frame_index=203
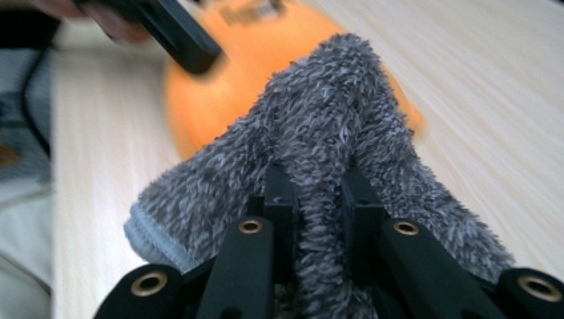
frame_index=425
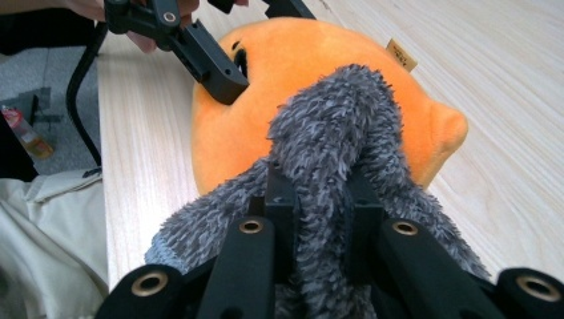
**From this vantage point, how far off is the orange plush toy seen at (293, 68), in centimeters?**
13.6

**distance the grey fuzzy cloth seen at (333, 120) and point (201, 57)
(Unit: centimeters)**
8.4

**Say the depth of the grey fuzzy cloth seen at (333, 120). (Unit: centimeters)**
8.7

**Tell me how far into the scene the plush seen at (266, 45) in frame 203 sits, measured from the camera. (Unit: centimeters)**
14.7

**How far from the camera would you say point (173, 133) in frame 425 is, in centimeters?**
23.2

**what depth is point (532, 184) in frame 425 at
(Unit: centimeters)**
20.5

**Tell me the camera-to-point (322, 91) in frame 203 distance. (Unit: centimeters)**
9.4

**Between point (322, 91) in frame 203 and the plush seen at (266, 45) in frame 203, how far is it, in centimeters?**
6.7

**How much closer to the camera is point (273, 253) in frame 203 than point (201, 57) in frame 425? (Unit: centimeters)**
7.8

